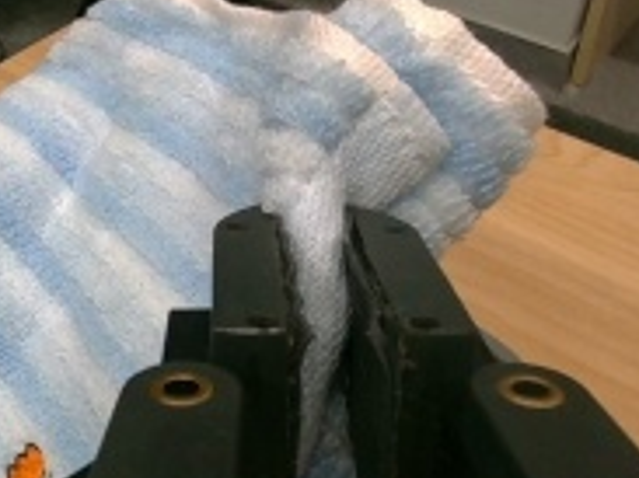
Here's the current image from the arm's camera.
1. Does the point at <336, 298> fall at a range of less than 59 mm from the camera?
no
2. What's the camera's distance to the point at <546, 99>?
1388 mm
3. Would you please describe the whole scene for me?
A black two-fingered gripper is pinching part of a soft blue and white striped cloth. The cloth is spread over a light wooden surface, and a small orange butterfly-like shape is visible at the lower left. Part of a darker floor and some pale furniture can be seen in the background.
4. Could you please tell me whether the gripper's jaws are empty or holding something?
The jaws are holding a pinched section of the cloth.
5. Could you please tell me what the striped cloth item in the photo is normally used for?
It looks like a towel, which is normally used for drying or wiping things.
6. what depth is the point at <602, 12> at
1315 mm
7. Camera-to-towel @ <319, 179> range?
110 mm
